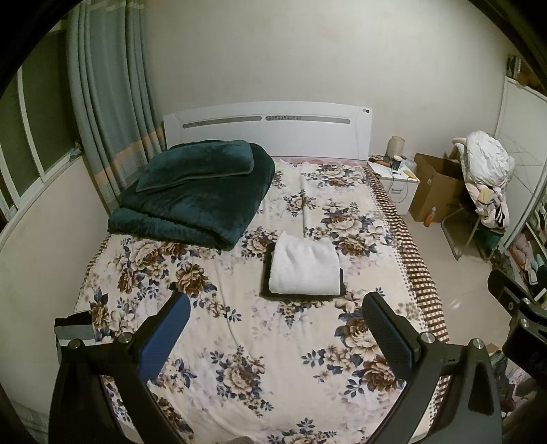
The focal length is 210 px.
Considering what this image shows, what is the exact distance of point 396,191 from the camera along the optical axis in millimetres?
1507

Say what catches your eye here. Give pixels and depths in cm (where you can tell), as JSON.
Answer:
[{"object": "folded white fluffy cloth", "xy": [304, 270], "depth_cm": 70.3}, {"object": "flat black garment", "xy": [267, 273]}]

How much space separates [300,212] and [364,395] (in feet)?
2.915

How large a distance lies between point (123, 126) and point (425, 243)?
2623 millimetres

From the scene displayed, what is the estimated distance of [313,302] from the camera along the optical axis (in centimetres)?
71.2

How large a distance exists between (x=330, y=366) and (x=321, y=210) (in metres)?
0.778

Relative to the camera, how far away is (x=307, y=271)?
0.699 metres

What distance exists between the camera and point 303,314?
67.8cm

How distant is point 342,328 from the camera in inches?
24.77

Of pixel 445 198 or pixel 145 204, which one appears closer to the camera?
pixel 145 204

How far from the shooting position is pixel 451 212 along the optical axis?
154.0 centimetres

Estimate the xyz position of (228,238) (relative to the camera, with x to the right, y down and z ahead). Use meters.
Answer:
(-0.193, 0.033, 0.849)

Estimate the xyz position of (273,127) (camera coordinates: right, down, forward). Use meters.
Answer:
(-0.009, -0.818, 1.499)

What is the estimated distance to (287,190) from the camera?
123.6cm

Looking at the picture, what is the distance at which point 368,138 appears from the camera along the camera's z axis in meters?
1.502

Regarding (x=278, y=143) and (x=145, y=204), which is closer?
(x=145, y=204)

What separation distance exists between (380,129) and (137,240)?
196.2cm

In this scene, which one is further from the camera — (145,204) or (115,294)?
(145,204)
